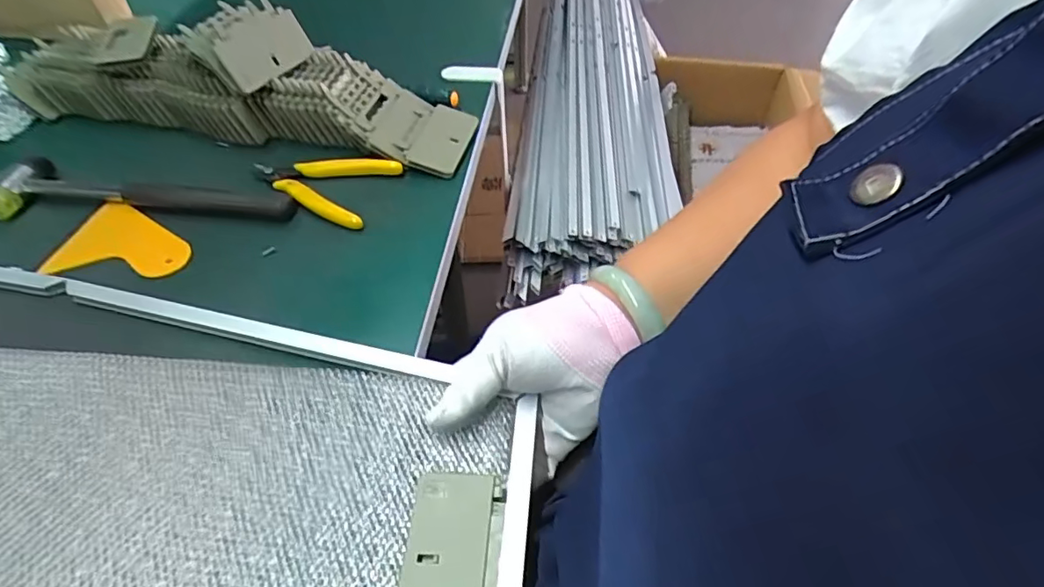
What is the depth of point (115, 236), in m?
0.41
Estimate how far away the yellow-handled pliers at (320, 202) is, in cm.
46.0
